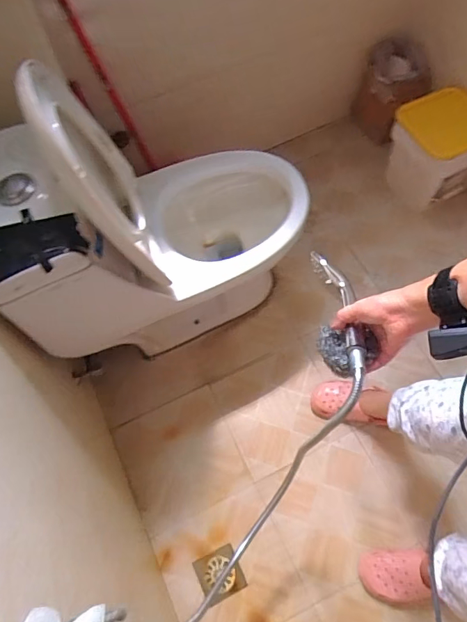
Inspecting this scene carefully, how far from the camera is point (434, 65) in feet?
4.167

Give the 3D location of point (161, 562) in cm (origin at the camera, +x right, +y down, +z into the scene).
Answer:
(-17.5, 60.7, 104.7)

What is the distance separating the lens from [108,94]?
3.795 ft

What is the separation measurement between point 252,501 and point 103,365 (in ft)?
1.767

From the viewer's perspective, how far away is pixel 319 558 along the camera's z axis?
103.6 centimetres

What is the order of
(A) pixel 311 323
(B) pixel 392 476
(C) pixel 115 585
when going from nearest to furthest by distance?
1. (C) pixel 115 585
2. (B) pixel 392 476
3. (A) pixel 311 323

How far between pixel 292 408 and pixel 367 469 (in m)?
0.243

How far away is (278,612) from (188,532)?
0.901 feet

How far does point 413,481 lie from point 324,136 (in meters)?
1.198

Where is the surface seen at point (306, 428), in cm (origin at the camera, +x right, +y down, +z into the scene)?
(19.5, 31.5, 115.9)

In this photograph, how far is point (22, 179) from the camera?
75.6cm

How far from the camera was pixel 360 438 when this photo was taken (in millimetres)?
1142

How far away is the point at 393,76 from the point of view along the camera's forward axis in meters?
1.373

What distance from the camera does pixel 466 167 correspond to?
4.162 ft

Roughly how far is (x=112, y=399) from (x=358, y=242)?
891 mm

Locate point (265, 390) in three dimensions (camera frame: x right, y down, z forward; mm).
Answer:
(90, 224, 1222)

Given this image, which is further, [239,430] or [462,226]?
[462,226]

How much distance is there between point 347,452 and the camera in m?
1.133

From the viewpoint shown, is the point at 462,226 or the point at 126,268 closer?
the point at 126,268

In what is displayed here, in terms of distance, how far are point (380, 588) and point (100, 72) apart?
4.568ft

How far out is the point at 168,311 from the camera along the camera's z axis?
946 mm

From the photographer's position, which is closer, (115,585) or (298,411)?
(115,585)

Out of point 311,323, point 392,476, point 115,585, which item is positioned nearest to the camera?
point 115,585
